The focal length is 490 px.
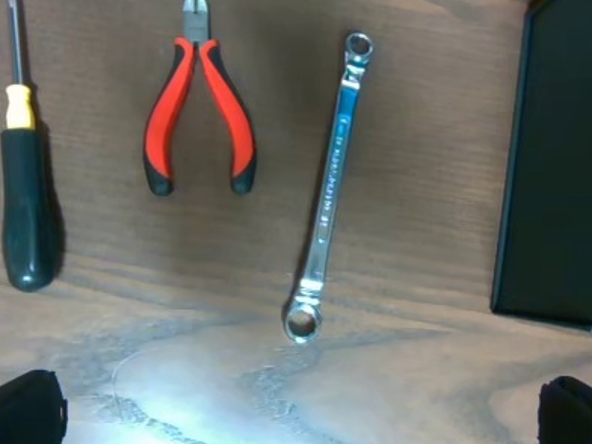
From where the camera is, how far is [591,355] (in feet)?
0.882

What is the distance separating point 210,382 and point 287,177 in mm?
112

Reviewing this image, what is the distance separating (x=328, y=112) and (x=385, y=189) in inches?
2.06

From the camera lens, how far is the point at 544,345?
266 mm

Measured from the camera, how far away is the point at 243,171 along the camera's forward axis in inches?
9.77

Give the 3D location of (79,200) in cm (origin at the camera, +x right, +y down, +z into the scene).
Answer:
(-10.8, -1.1, 24.6)

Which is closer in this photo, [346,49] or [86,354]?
[86,354]

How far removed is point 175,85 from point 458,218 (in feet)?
0.544

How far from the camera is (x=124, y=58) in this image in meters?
0.258

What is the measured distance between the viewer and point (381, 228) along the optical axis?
263 millimetres

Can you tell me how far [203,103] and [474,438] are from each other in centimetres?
22.8

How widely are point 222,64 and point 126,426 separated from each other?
0.623 ft

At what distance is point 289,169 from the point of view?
0.261 m

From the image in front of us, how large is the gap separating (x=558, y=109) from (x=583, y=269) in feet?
0.295

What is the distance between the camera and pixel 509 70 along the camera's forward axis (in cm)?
28.4

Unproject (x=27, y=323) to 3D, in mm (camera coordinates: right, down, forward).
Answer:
(-129, 49, 237)

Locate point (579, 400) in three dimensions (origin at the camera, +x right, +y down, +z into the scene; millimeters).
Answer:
(48, 30, 82)

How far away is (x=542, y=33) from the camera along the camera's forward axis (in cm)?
27.0

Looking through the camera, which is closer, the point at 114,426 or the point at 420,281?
the point at 114,426

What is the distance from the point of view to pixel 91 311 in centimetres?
24.1
